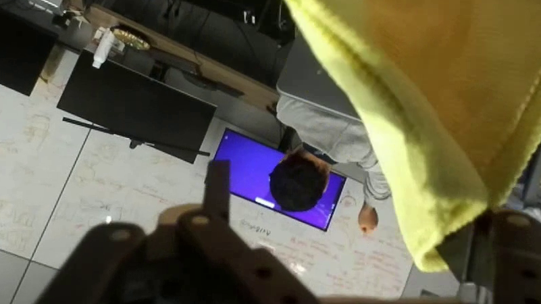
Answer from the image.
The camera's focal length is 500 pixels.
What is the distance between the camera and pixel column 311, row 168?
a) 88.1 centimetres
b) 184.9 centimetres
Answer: b
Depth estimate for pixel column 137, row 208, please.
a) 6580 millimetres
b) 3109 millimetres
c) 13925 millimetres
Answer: b
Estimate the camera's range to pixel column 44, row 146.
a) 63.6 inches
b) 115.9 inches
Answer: b
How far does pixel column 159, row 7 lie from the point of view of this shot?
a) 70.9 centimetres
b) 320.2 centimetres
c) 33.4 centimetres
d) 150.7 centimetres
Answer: b
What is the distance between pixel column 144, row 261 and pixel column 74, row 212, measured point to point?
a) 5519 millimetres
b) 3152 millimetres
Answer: b
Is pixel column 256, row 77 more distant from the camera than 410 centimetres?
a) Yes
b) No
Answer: b
